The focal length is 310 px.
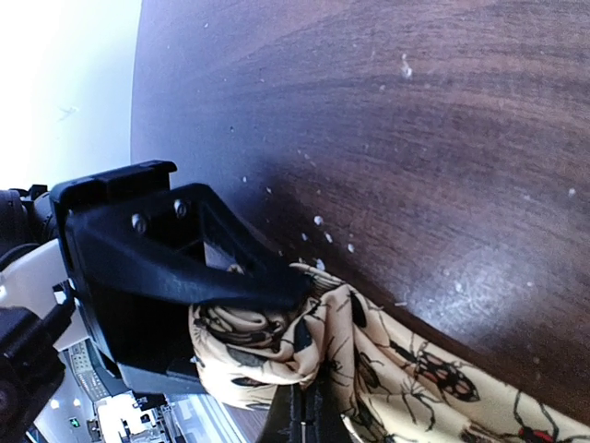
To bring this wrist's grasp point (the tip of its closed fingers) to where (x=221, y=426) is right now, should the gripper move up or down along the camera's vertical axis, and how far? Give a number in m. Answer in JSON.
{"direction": "down", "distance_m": 0.149}

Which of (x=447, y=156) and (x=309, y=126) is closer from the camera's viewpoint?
(x=447, y=156)

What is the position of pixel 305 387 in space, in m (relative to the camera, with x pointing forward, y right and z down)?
(0.079, 0.002, 0.047)

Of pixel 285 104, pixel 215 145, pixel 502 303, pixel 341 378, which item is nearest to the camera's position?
pixel 502 303

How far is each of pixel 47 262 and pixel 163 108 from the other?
0.699 ft

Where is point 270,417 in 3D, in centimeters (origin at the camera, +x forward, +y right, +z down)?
(6.7, -0.7, 4.9)

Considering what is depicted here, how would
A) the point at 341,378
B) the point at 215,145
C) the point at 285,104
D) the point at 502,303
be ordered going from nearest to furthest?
the point at 502,303 → the point at 341,378 → the point at 285,104 → the point at 215,145

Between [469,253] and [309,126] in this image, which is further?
[309,126]

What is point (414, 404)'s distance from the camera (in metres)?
0.07

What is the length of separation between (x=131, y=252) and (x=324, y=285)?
63 mm

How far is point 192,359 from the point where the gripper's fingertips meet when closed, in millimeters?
49

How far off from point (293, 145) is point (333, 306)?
5.7 centimetres

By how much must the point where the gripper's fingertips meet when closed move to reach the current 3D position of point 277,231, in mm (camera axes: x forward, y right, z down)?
(32, -10, -50)

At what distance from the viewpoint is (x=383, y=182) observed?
7.8 cm

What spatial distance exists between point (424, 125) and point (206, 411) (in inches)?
14.10

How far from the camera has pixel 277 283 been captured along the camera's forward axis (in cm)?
9.7

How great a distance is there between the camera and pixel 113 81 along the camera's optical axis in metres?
0.55

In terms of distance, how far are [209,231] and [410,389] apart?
0.10 metres

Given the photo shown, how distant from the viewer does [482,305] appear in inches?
2.29

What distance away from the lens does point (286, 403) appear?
7.2 centimetres

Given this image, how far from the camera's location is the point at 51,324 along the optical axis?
0.302 feet

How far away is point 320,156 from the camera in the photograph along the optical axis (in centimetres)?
9.8

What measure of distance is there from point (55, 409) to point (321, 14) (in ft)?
15.06

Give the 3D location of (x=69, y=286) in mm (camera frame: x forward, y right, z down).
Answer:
(120, -111, 32)

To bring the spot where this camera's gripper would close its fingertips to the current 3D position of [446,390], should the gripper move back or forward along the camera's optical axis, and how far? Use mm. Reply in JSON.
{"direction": "back", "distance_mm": 31}

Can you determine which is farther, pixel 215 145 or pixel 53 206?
pixel 215 145

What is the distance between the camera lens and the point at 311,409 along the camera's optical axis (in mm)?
71
